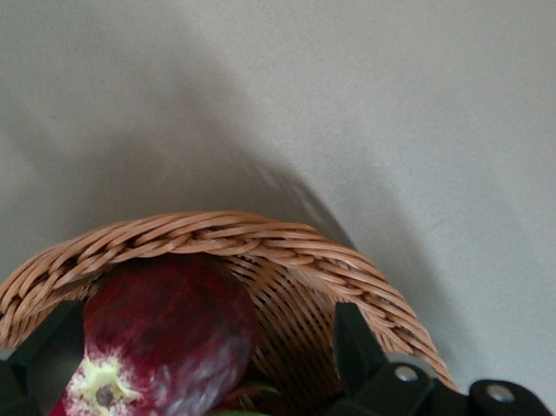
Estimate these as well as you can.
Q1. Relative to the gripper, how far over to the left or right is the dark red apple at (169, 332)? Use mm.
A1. Left by 17 mm

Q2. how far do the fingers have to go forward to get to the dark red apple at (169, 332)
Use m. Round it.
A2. 0.01 m

